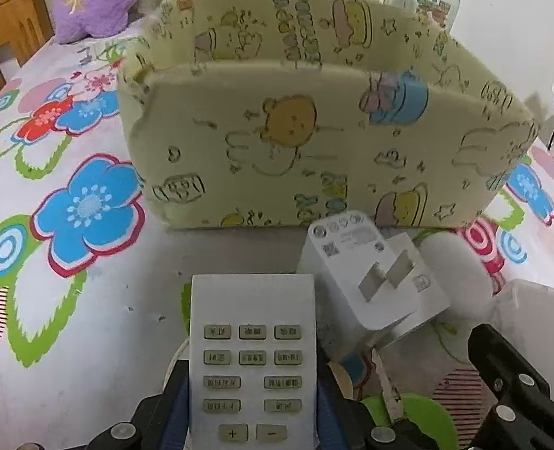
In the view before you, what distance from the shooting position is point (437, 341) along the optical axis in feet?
0.507

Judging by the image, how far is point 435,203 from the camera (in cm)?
17.0

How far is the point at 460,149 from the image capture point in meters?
0.136

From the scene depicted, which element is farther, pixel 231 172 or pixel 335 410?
pixel 231 172

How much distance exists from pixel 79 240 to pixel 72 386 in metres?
0.086

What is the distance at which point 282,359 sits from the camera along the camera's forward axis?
101mm

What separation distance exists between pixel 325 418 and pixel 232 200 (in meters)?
0.105

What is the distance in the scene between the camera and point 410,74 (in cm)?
22.7

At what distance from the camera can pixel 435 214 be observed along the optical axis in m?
0.180

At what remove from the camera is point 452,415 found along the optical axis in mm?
131

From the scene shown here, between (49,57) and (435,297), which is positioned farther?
(49,57)

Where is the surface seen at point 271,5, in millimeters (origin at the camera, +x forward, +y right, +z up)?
(201, 0, 163)

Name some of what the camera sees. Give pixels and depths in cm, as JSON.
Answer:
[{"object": "yellow cartoon-print storage bin", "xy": [315, 141], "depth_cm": 12.7}, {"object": "white remote control", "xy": [253, 332], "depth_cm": 10.4}, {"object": "white plug adapter", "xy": [373, 280], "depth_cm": 10.1}]

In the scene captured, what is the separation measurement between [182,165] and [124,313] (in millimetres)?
79

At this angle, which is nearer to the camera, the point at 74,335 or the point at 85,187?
the point at 74,335

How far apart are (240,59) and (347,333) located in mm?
214

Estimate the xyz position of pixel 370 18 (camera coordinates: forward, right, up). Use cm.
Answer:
(21.4, 7.5, 16.5)

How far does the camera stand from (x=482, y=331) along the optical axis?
117 mm
